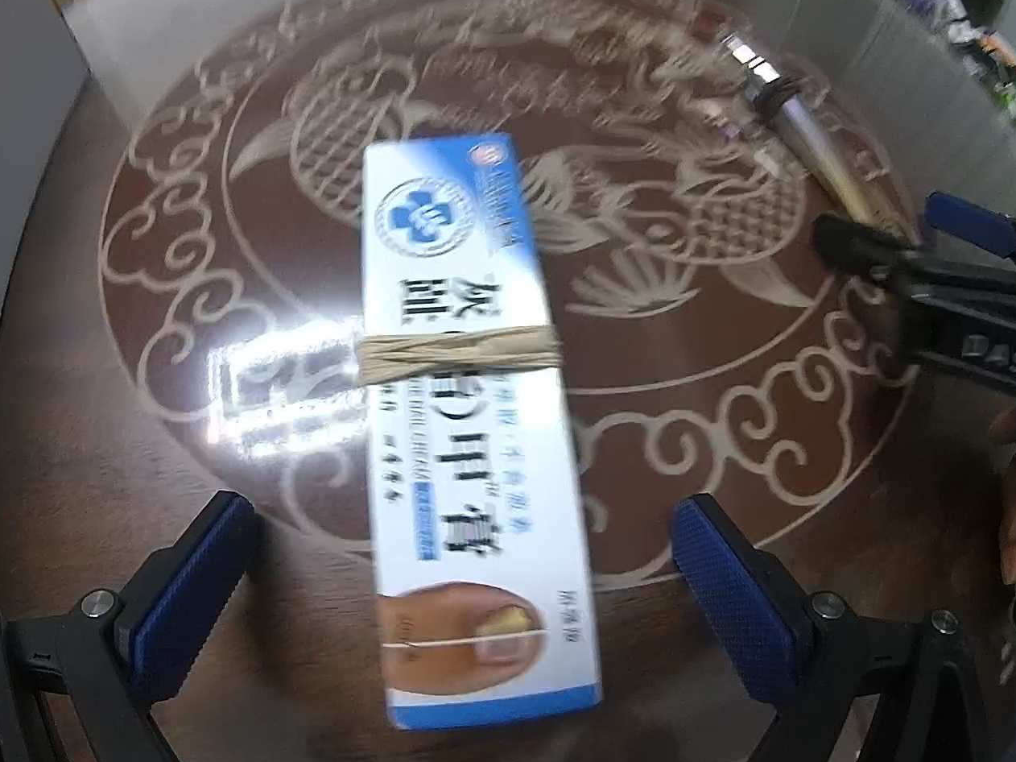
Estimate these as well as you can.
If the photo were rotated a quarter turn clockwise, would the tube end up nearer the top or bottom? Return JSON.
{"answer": "bottom"}
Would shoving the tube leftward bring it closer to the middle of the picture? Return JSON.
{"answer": "yes"}
